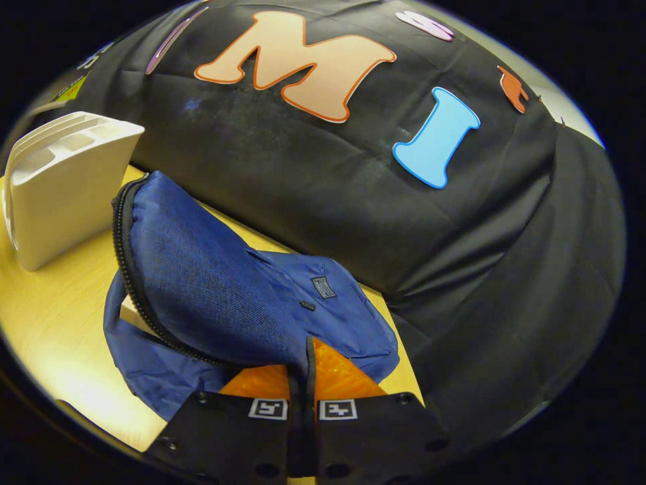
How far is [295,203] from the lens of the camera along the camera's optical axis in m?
0.49

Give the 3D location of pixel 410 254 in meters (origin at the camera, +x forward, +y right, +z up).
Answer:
(0.568, 0.244, -0.036)

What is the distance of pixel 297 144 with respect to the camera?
0.43m

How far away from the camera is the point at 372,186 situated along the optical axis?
47.4cm

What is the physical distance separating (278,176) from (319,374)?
0.46 metres

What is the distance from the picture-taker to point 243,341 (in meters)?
0.09

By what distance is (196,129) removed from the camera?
392mm

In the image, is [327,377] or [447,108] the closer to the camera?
[327,377]

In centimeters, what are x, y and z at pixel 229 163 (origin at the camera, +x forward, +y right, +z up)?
(44.1, -21.4, 21.2)

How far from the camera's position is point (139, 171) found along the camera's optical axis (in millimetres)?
429

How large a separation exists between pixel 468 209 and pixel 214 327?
0.65m

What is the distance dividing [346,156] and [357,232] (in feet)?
0.69

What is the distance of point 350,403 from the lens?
0.198 ft

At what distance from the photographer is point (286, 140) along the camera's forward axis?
1.380 feet

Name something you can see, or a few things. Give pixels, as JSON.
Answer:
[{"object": "schoolbag", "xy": [225, 296]}, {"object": "bookshelf", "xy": [66, 182]}]

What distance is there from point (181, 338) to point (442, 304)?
0.78m
